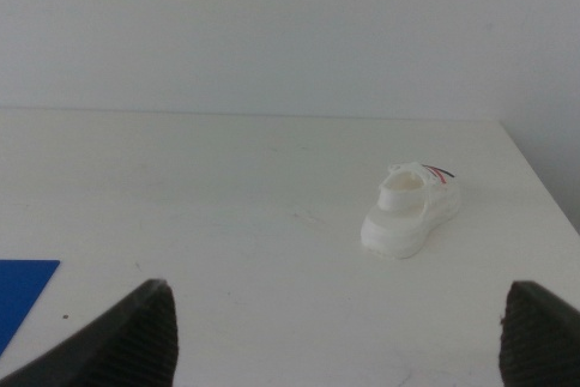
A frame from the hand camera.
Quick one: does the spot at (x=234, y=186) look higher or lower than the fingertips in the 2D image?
higher
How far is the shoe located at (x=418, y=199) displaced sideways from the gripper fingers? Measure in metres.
0.077 metres right
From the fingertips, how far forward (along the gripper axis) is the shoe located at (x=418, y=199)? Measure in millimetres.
294 millimetres
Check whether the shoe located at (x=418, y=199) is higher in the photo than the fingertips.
yes
